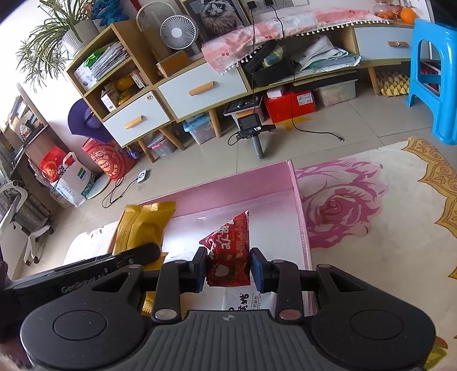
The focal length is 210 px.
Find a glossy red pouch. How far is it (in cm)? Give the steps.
Position in the image: (230, 251)
Endpoints: (208, 249), (249, 248)
Size in the image = √((249 - 208)² + (249 - 248)²) = 41 px
True size ≈ 2.5 cm
Depth = focal length × true size / size in the image = 210 × 2.5 / 41 = 12.8 cm
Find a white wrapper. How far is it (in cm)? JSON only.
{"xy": [246, 302], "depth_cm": 16.7}
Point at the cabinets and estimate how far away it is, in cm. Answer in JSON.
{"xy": [177, 94], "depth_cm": 86.0}
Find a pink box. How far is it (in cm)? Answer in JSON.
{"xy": [251, 185], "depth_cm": 25.0}
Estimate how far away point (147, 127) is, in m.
0.989
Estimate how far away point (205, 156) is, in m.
1.023
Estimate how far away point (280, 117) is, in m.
0.922
